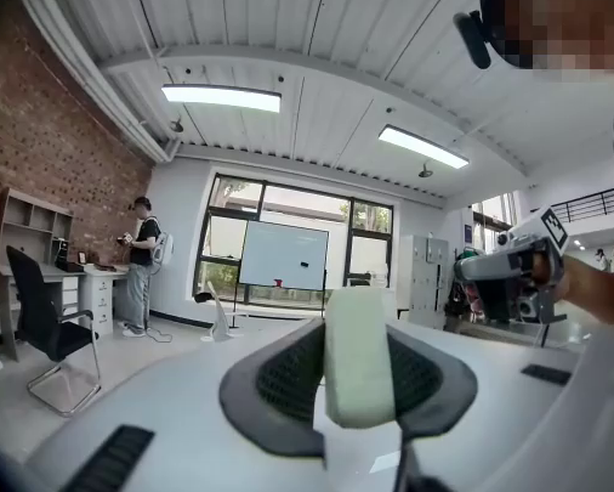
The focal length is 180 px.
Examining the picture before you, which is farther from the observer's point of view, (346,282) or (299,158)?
(346,282)

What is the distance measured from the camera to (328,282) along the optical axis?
10.805ft

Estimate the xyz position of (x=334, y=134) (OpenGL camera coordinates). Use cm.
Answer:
(32.3, 148.3, -215.5)

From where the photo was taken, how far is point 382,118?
5.502 feet

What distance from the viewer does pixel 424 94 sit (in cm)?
118.7

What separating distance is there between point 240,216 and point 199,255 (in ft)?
3.24

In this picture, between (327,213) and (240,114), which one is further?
(327,213)

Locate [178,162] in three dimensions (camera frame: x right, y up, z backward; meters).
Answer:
(-2.332, 1.419, -2.831)

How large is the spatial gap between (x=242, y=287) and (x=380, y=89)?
10.888 feet

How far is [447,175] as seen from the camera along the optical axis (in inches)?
96.45

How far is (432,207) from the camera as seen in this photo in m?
3.39

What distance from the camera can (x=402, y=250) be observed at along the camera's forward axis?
302.1 centimetres

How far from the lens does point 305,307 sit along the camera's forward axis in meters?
3.23

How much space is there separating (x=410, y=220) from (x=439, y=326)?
216.4 centimetres

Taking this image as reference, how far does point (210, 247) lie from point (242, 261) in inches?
43.59

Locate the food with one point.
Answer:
(358, 357)

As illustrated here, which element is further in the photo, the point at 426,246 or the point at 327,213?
the point at 327,213

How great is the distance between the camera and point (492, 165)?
5.795 feet
